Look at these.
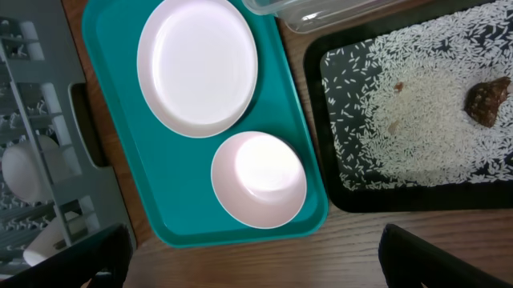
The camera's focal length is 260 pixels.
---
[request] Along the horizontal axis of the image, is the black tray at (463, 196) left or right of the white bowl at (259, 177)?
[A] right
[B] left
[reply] [A] right
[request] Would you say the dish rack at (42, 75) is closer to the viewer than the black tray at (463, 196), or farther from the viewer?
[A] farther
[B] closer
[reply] [A] farther
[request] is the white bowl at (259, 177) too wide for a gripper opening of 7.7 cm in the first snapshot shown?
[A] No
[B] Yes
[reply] [B] Yes
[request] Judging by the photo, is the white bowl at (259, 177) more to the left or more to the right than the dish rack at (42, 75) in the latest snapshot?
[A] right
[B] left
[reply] [A] right
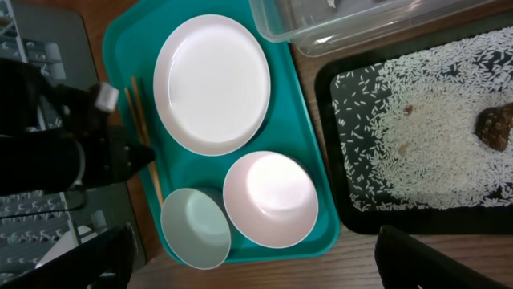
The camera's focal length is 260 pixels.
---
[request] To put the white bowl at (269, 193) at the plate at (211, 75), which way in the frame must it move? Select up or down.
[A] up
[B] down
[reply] [A] up
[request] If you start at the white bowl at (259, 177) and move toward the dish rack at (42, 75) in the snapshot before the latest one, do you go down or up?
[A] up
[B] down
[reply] [A] up
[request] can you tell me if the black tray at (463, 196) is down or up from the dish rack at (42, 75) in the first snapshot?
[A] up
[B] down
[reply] [B] down
